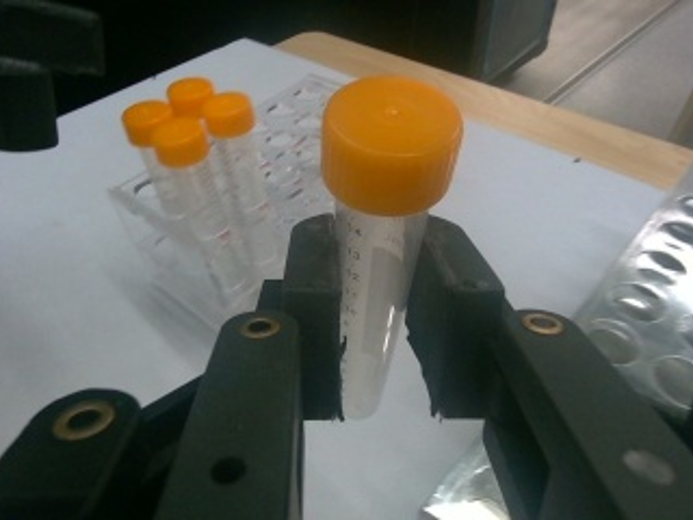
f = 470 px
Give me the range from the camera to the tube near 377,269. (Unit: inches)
Roughly 3 inches
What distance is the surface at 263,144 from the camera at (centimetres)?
Roughly 27 centimetres
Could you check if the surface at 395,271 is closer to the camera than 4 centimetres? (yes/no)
No
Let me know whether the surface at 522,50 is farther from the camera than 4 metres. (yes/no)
No
